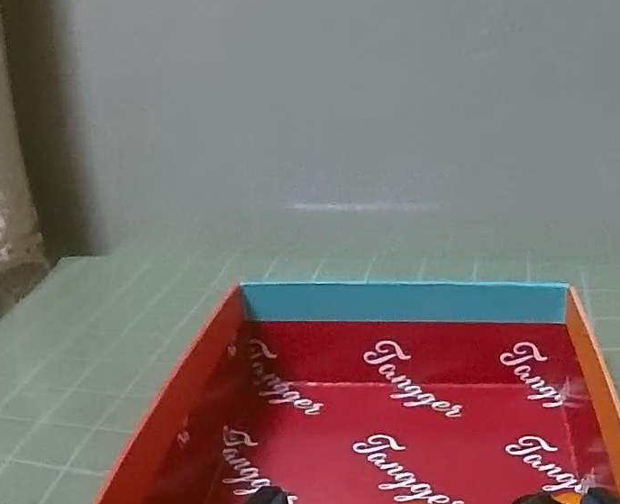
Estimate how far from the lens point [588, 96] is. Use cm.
About 46.5 cm from the camera.
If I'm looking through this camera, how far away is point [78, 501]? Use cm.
About 27.7 cm from the camera.
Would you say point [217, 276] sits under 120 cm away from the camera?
Yes
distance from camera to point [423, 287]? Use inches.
The depth is 12.4 in.
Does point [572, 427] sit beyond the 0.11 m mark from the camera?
Yes
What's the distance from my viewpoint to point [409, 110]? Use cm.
Close to 51.0 cm.
